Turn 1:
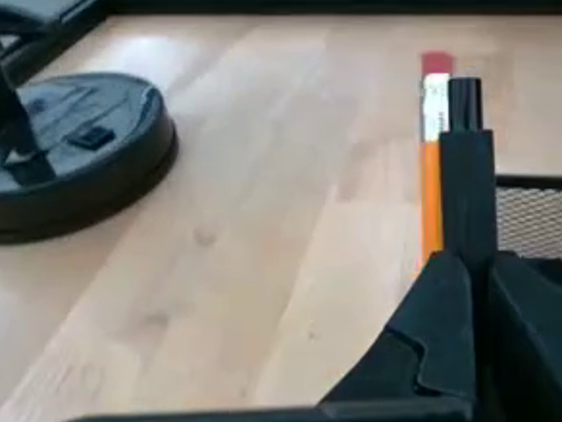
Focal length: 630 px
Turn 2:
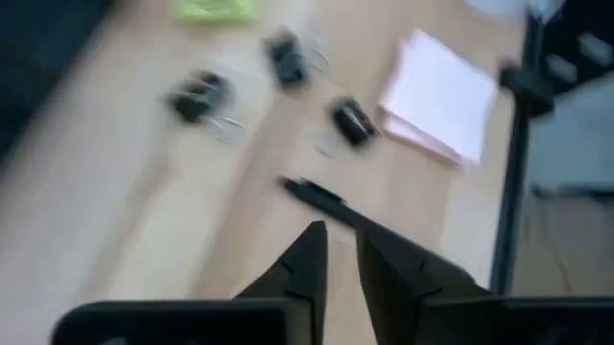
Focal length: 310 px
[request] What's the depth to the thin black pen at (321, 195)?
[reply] About 20 centimeters.
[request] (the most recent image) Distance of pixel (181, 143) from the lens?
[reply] About 19 centimeters.
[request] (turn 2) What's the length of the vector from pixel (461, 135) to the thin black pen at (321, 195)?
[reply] About 12 centimeters.
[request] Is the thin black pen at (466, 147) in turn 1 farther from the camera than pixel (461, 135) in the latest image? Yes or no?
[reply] No.
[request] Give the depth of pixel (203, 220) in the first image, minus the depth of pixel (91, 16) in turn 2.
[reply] 14 centimeters.
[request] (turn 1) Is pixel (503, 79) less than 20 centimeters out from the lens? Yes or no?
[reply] No.
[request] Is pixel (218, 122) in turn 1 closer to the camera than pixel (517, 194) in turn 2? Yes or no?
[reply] No.
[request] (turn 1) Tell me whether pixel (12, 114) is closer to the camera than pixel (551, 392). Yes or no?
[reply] No.
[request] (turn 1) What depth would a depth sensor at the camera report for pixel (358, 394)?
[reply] About 6 centimeters.
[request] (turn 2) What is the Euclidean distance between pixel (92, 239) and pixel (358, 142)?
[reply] About 17 centimeters.
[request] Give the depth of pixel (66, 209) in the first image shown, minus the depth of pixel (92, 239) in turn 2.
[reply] 17 centimeters.
